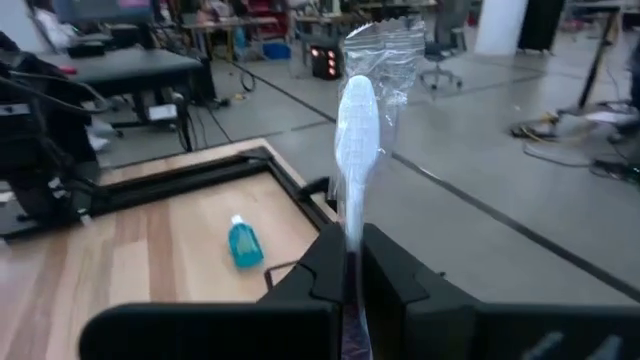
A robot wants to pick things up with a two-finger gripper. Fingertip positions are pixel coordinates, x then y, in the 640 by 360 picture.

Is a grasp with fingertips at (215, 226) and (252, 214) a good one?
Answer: No

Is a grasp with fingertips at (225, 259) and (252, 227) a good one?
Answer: Yes

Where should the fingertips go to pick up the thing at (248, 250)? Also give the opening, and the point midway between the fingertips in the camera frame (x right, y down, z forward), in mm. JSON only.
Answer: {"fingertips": [[221, 248], [262, 236]], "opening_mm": 58, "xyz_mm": [-108, 86, 452]}

